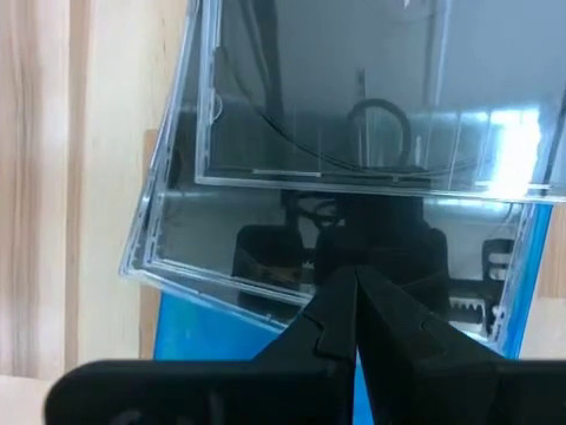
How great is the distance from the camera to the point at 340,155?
0.464 ft

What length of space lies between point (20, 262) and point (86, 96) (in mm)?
98

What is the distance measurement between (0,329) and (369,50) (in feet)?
0.794

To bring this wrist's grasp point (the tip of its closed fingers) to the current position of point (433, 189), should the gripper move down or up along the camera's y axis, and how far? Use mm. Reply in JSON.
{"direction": "up", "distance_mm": 28}

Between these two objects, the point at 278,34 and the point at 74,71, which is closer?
the point at 278,34

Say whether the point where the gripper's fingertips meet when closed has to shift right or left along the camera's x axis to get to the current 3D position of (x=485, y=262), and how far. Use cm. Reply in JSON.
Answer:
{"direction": "right", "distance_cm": 5.0}

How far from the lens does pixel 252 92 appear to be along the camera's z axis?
0.481 ft

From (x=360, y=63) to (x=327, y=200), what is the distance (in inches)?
2.10

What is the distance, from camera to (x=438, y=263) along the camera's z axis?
0.130m

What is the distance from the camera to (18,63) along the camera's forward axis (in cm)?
21.8

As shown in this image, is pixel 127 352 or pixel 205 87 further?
pixel 127 352

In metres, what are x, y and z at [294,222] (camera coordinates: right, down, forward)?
(0.005, 0.004, 0.141)

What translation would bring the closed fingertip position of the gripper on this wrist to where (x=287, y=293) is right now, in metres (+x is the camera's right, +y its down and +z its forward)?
(-0.019, 0.010, 0.031)

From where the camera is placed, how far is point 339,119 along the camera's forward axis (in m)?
0.142

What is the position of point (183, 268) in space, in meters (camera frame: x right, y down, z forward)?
(-0.036, 0.021, 0.145)

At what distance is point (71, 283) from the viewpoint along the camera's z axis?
214 millimetres

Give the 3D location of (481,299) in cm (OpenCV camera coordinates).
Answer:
(6.9, 3.0, 12.6)

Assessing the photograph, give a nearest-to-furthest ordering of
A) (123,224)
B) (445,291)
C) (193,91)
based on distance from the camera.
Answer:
1. (445,291)
2. (193,91)
3. (123,224)

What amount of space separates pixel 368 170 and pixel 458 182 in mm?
32

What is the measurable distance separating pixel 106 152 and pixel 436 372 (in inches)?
7.90

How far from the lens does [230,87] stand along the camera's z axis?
0.147 m

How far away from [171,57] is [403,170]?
0.437ft

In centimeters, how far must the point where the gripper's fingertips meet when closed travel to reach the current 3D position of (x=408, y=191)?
4.5

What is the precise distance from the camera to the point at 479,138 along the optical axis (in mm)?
129

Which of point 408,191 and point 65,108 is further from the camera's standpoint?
point 65,108

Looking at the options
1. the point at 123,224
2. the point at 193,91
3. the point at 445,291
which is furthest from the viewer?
the point at 123,224

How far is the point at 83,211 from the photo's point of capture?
0.695ft
